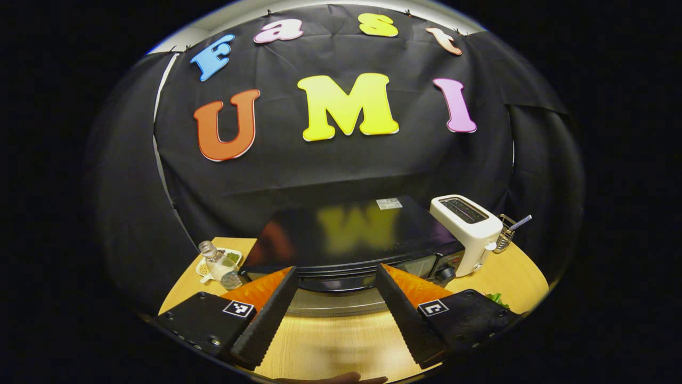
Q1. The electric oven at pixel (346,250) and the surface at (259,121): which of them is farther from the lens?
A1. the surface at (259,121)

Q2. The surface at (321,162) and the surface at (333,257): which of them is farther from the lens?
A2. the surface at (321,162)

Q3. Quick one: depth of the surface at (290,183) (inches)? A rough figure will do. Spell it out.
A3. twenty-one inches

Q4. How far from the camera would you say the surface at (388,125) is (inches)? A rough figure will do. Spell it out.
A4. twenty inches

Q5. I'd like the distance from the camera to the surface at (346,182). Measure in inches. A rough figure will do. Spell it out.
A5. twenty-two inches

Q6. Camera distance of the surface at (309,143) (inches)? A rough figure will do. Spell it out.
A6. twenty inches

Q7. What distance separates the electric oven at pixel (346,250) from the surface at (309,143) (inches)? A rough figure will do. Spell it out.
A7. sixteen inches

